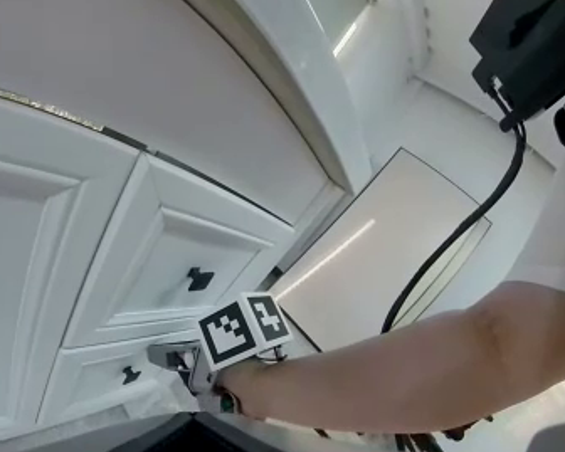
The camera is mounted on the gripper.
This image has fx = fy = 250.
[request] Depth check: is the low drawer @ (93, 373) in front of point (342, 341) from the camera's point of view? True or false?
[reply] True
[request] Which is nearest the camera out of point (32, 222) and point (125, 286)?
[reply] Comparing how far point (32, 222) and point (125, 286) are from the camera, the nearer is point (32, 222).
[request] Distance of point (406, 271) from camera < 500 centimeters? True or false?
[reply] True
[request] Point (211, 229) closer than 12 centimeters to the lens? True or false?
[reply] False
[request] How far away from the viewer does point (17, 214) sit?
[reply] From the lens, point (17, 214) is about 10.5 centimeters away.
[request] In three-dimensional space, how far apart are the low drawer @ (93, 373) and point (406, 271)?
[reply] Point (406, 271) lies at a distance from the low drawer @ (93, 373) of about 224.1 centimeters.
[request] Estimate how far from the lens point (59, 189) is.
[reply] The picture puts point (59, 189) at a depth of 12.4 centimeters.
